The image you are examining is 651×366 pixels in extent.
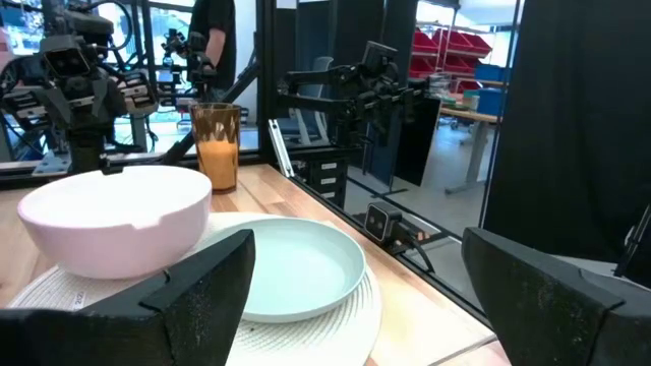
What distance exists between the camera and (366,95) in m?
0.794

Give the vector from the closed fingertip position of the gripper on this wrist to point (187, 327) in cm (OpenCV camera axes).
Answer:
(-3.9, 1.0, -4.3)

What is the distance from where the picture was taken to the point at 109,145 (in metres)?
0.660

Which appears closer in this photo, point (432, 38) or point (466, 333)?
point (466, 333)

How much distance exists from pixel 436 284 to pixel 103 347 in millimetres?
397

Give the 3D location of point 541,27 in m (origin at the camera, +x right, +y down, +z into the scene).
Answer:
(1.107, -0.825, 1.694)

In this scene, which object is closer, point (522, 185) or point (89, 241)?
point (89, 241)

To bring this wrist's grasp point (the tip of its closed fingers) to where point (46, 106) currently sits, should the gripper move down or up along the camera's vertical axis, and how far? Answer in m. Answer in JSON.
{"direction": "up", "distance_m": 0.136}

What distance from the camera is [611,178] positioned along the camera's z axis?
1758mm

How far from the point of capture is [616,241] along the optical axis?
6.086 feet

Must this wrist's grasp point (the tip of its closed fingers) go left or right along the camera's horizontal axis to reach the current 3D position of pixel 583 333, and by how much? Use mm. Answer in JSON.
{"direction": "right", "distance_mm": 39}

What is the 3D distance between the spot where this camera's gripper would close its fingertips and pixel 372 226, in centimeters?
38.0

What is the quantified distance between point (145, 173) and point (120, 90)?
0.163m

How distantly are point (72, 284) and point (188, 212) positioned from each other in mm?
151

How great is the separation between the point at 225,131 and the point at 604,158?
2.018 m

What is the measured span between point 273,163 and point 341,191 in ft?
0.771

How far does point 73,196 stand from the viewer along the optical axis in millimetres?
389

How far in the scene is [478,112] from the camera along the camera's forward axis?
2.972 meters

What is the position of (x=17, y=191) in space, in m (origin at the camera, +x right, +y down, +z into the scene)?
(-0.551, 0.009, 0.577)

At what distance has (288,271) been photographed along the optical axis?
0.394 m

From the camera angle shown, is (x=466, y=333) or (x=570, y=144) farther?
(x=570, y=144)

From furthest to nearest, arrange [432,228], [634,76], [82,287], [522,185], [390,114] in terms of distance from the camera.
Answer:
[432,228] → [522,185] → [634,76] → [390,114] → [82,287]

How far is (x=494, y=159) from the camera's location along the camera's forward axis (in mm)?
1983

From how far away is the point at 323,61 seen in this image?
9.843ft

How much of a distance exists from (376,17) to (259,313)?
3.183 metres

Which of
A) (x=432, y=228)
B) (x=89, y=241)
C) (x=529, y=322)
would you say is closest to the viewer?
(x=529, y=322)

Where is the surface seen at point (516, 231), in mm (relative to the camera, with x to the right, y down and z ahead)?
(1180, 282, 2061)
